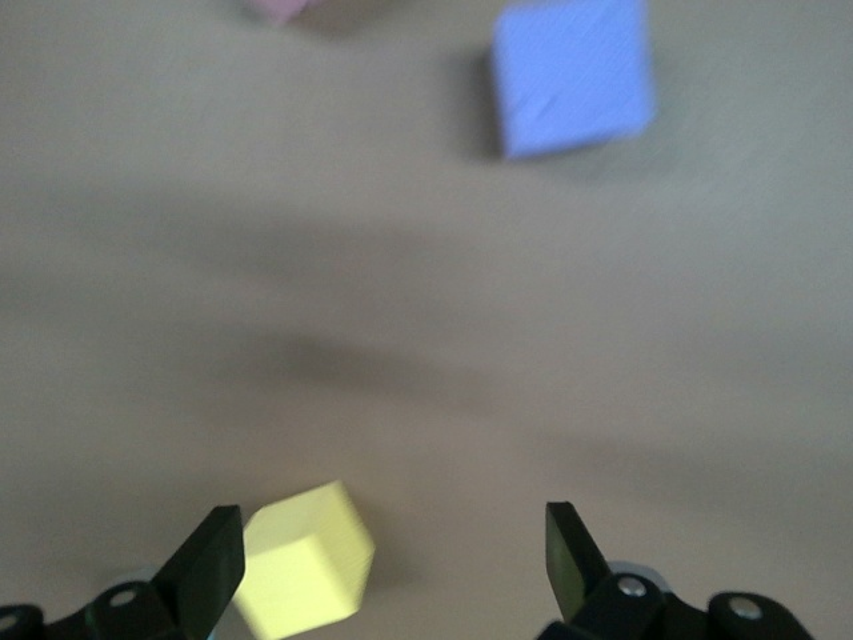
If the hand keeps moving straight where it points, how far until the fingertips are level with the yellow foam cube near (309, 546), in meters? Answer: 0.125 m
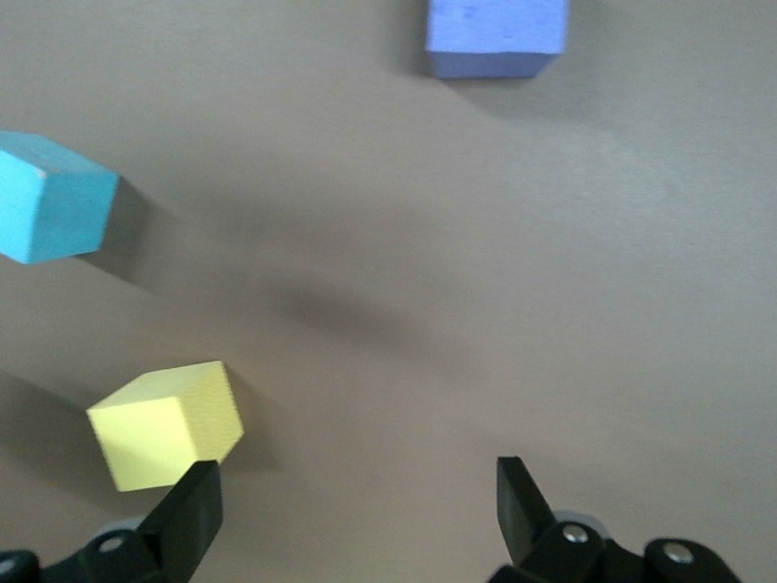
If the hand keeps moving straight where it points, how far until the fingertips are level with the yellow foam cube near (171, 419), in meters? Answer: 0.118 m
